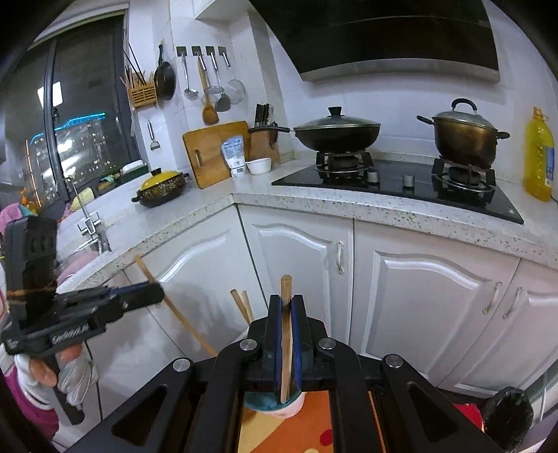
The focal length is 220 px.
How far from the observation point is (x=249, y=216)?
767 millimetres

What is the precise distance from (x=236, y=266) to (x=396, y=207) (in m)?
0.639

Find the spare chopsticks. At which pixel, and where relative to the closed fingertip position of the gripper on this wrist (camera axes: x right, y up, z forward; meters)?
(242, 305), offset (-0.057, -0.050, 0.176)

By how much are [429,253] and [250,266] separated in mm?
697

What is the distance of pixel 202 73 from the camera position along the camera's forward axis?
0.737 metres

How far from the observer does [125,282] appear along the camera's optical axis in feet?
1.673

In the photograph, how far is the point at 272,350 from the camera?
78 millimetres

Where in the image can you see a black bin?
(506,418)

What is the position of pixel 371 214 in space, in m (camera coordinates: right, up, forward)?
(0.200, 0.071, 0.441)

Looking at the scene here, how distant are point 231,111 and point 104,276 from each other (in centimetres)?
98.4

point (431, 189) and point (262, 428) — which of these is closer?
point (262, 428)

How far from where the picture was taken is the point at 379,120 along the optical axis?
770mm

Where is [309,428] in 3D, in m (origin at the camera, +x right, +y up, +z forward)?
(0.052, -0.330, 0.284)

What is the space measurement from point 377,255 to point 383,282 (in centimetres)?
8.6

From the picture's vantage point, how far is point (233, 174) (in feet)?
3.200

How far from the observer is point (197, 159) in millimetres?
863

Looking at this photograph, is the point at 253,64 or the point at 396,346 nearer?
the point at 396,346

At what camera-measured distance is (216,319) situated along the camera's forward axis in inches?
32.53

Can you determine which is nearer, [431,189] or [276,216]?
[431,189]

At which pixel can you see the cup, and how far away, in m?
(276,408), 0.245 m
